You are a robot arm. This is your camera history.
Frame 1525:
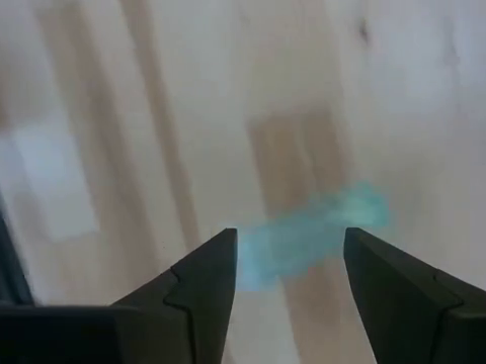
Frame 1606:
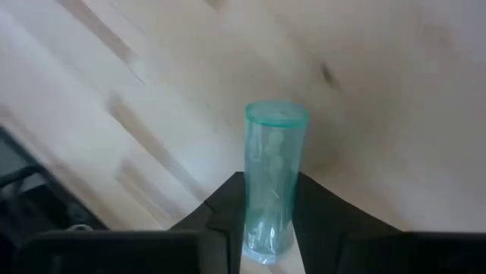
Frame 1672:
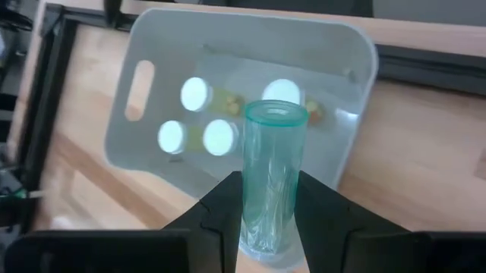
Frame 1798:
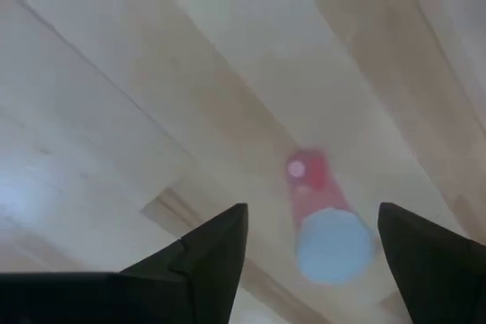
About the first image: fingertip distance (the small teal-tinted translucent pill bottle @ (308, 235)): 48 millimetres.
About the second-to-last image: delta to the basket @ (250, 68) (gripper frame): Left: 4 millimetres; up: 34 millimetres; forward: 158 millimetres.
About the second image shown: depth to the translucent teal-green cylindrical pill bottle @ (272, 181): 93 millimetres.
